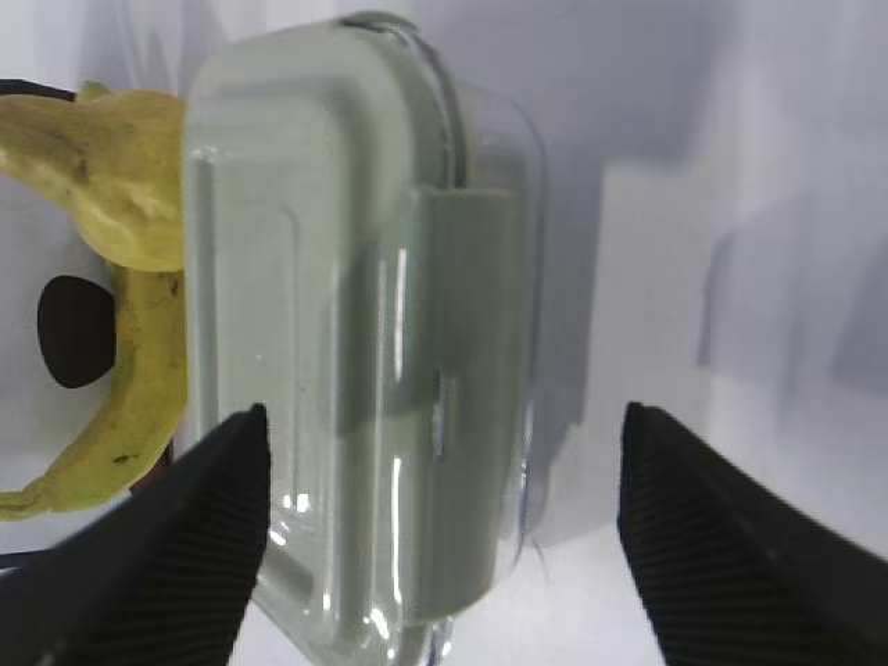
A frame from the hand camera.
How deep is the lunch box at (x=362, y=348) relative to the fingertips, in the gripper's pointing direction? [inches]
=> 0.7 inches
